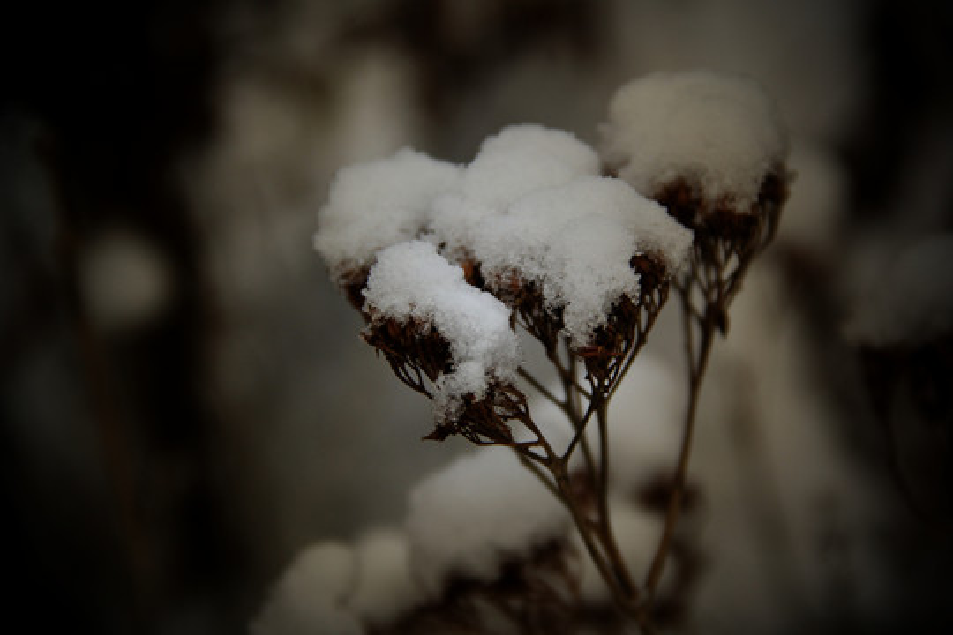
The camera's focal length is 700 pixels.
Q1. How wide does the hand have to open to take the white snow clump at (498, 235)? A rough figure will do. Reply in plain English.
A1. About 6 centimetres, judging by the image.

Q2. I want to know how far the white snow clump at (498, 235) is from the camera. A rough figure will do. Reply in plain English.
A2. The camera is 11 centimetres from the white snow clump at (498, 235).

